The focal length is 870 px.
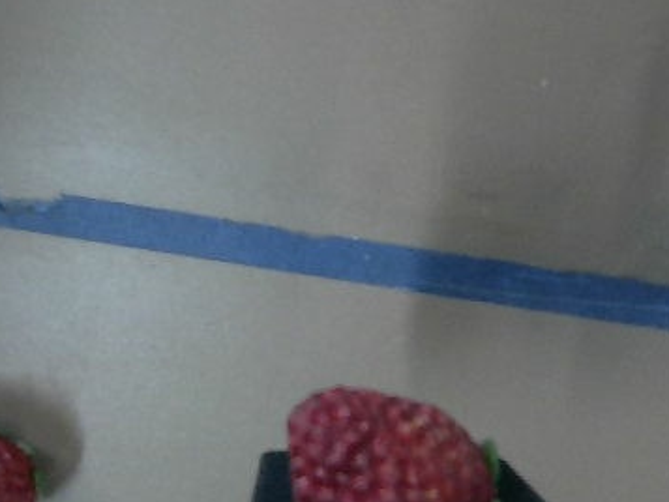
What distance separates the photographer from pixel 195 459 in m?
0.207

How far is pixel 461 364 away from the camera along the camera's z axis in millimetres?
192

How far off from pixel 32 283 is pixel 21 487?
4.6 centimetres

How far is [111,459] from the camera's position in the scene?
210 millimetres

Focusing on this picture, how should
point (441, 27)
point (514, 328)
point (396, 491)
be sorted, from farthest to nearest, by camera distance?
point (514, 328)
point (441, 27)
point (396, 491)

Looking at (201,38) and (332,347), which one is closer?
(201,38)

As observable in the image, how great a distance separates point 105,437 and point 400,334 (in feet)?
0.245

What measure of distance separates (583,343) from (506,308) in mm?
18

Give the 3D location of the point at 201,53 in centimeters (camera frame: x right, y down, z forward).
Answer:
(-2.7, -4.0, 17.4)

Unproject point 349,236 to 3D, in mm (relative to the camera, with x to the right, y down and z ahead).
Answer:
(3, -3, 185)

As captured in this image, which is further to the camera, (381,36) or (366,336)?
(366,336)

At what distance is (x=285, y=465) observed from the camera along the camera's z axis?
0.155 meters

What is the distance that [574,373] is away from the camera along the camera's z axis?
191mm

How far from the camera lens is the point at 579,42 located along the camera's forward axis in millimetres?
167

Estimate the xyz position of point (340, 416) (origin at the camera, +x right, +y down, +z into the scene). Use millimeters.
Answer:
(1, 26, 138)

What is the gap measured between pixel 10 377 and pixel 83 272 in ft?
0.110

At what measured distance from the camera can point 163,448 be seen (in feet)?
0.679

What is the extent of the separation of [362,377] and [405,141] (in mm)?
54

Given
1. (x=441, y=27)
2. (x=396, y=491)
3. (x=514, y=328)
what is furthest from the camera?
(x=514, y=328)

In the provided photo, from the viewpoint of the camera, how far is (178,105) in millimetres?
179

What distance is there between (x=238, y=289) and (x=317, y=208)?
2.6 cm

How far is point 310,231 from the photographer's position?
185mm

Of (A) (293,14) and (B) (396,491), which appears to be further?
(A) (293,14)
